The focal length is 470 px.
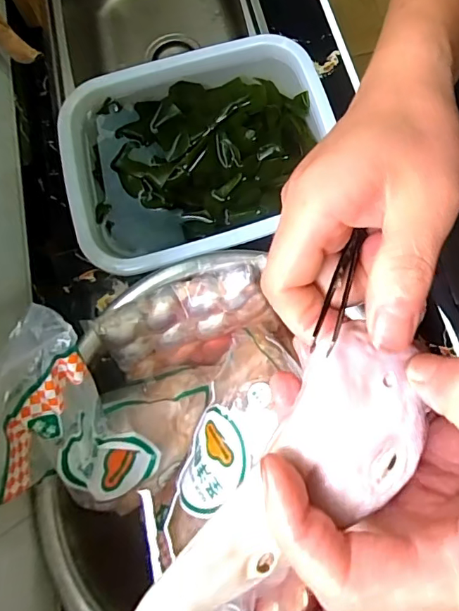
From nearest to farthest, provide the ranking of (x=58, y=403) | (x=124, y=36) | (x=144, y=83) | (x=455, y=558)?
(x=455, y=558)
(x=58, y=403)
(x=144, y=83)
(x=124, y=36)

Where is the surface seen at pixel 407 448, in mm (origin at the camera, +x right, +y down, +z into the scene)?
(65, 48, 183)

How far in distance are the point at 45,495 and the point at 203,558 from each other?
1.221ft

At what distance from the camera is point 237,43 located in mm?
534

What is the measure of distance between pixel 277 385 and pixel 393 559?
7.7 cm

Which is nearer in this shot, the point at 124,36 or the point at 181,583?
the point at 181,583

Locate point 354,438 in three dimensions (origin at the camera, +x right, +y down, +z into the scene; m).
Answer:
(0.047, 0.044, 0.185)

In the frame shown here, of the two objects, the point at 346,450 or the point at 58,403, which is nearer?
the point at 346,450

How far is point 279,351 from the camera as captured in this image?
513 millimetres

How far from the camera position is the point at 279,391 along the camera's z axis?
0.737ft

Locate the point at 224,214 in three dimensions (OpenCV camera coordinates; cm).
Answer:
(-0.4, -11.1, 54.5)

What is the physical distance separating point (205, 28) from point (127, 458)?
76.7 centimetres

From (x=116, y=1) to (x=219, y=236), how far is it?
0.652 m

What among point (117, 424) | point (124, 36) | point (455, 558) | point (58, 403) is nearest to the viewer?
point (455, 558)

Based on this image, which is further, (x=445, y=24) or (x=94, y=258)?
(x=94, y=258)

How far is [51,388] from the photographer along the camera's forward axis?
1.368 feet

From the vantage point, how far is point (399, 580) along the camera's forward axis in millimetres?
168

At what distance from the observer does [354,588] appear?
169mm

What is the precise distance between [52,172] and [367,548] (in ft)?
2.031

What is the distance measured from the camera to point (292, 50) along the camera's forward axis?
52.6 centimetres

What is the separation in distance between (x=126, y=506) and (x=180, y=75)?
0.471m

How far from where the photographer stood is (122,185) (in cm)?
55.9

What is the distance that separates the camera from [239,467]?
48.0cm
